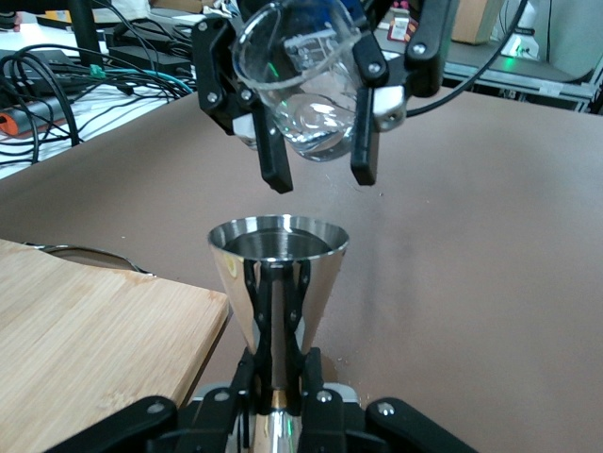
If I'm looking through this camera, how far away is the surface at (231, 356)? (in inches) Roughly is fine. 9in, roughly.
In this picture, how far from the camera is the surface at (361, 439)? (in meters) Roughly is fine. Approximately 0.11m.
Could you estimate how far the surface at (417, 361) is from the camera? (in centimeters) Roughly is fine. Roughly 26cm.
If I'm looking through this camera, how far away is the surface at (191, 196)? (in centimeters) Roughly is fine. 40cm, roughly.
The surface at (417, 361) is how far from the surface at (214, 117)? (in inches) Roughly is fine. Approximately 8in.
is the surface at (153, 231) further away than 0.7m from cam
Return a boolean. False
